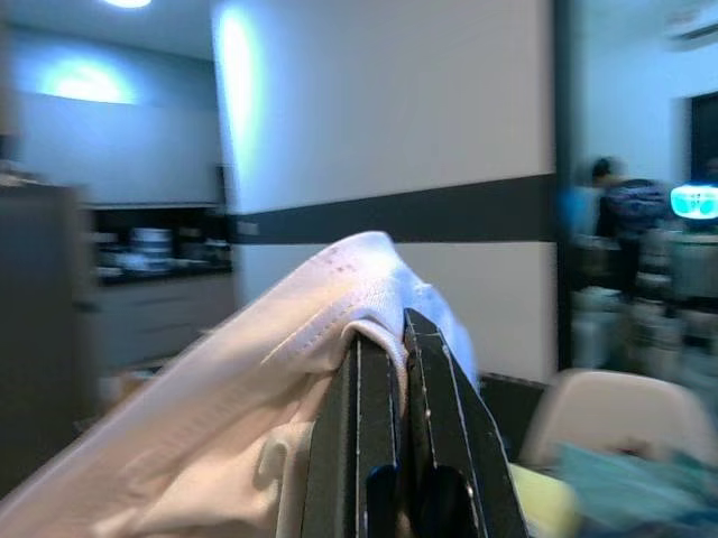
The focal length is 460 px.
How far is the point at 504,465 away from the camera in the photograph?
0.069m

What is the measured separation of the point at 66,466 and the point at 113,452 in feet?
0.054

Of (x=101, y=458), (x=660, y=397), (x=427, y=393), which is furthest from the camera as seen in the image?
(x=660, y=397)

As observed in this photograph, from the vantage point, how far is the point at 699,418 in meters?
0.861

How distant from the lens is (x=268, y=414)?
0.322 ft

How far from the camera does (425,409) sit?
74 millimetres

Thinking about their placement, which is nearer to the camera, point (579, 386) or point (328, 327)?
point (328, 327)

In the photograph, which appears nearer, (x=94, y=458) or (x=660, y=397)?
(x=94, y=458)

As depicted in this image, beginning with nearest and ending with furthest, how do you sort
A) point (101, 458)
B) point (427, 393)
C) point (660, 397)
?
point (427, 393) → point (101, 458) → point (660, 397)

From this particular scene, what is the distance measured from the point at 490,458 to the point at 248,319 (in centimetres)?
6.0

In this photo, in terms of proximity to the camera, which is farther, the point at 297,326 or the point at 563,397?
the point at 563,397

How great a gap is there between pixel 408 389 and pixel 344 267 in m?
0.037

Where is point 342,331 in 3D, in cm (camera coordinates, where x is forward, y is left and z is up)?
(9.0, 0.4, -1.3)

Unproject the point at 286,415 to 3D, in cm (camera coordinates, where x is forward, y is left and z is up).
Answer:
(9.7, 1.7, -3.1)

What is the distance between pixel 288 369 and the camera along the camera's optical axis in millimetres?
94

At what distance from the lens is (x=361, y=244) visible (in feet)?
0.393

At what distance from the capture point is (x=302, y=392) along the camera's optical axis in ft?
0.315

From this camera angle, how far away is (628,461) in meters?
0.863

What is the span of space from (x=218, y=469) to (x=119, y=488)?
2.8 cm

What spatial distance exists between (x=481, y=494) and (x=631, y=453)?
3.368 feet

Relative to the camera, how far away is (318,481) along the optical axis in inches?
2.69

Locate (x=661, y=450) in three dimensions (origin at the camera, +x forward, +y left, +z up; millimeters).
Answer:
(877, -566, -353)

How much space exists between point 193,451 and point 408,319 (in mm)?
56
